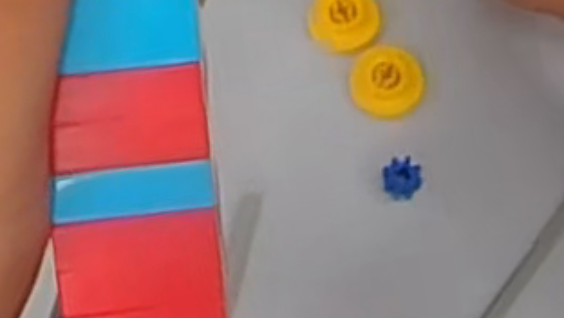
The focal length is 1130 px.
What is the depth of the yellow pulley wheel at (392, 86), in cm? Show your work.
Endpoints: (387, 43), (387, 121)
Real size ≈ 3.4 cm
Apparent size = 121 - 43 = 78 px
Distance from the camera = focal length * real size / apparent size = 1130 * 3.4 / 78 = 49.3 cm
